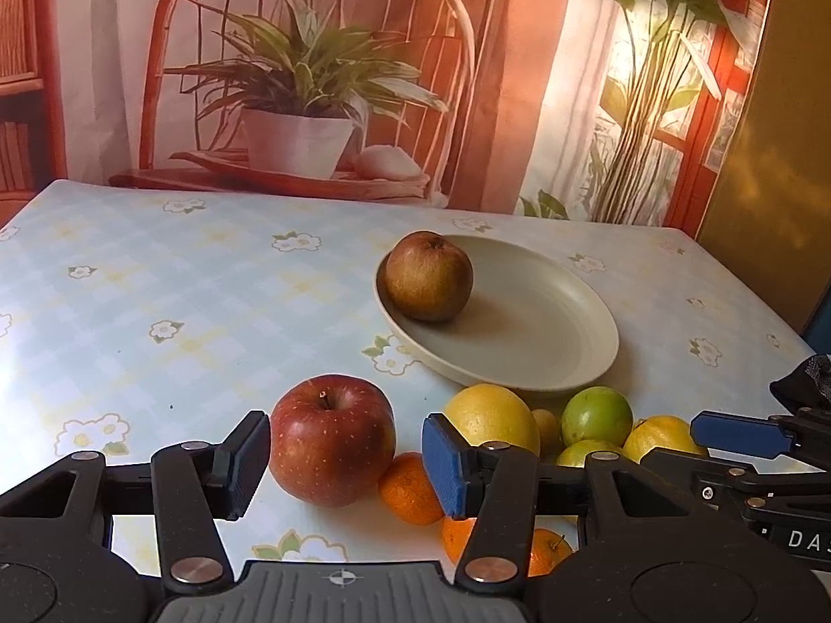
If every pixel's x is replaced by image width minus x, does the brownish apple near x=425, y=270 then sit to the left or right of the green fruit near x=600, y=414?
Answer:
right
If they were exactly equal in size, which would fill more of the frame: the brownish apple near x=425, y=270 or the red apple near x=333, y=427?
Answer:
the red apple
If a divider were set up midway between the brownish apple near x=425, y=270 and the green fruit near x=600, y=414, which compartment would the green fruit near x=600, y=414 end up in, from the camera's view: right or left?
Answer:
right
